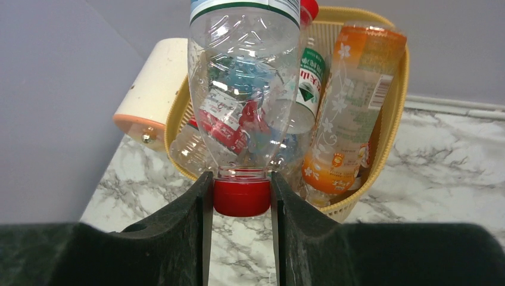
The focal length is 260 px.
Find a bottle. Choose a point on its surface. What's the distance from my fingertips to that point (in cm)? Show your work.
Where the fingertips would meet: pixel (242, 176), depth ≈ 14.9 cm
Bottle: pixel (370, 42), depth ≈ 23.1 cm
Forward = object depth - fingertip depth = 23.1 - 14.9 = 8.2 cm
Right of the fingertips ≈ 11.2 cm
Down from the fingertips ≈ -11.1 cm
Distance = sqrt(forward^2 + right^2 + down^2) = sqrt(8.2^2 + 11.2^2 + (-11.1)^2) = 17.8 cm
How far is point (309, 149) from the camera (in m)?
0.289
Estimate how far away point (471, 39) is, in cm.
38.3
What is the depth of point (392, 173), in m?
0.491
